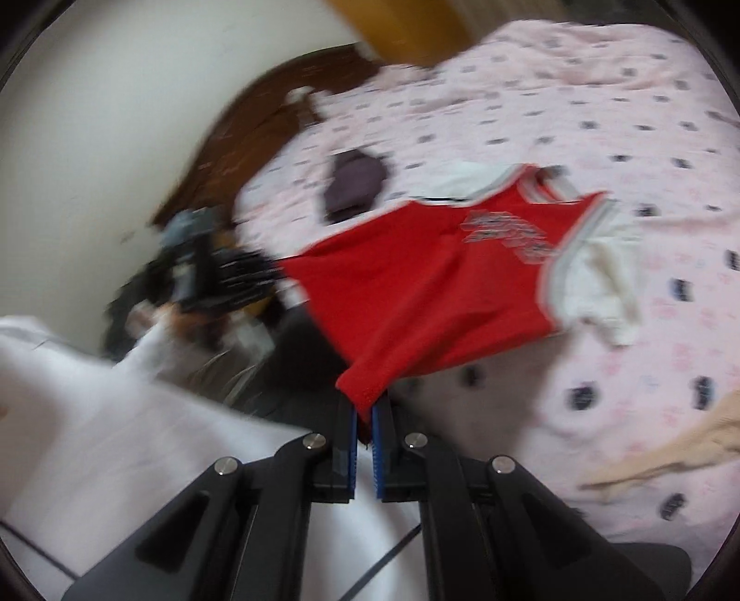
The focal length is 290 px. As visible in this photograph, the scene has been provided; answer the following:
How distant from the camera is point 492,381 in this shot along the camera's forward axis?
286 millimetres

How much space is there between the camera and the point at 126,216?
1138 millimetres

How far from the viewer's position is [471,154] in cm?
53.2

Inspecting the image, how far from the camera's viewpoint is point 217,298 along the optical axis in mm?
305

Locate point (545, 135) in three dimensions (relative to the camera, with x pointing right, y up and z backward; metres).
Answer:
(0.374, 0.357, -0.410)

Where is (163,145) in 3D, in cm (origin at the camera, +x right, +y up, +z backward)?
(-110.5, 91.3, -108.8)

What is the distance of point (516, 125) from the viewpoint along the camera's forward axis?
48.7cm

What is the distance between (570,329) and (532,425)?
106 millimetres

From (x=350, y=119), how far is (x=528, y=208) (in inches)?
45.05

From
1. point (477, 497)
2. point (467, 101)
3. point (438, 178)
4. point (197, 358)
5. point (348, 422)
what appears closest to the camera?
point (477, 497)

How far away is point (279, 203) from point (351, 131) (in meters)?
0.515

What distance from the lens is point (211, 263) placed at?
0.284 meters

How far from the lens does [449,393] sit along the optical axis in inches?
12.89

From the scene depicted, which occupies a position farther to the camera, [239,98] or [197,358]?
[239,98]

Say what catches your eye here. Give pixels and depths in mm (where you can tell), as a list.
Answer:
- beige garment [671, 453]
- wooden headboard [259, 130]: 1289 mm
- jersey [440, 278]

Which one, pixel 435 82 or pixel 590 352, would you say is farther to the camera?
pixel 435 82

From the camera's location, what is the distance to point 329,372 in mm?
426

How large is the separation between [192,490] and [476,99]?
1.064 metres
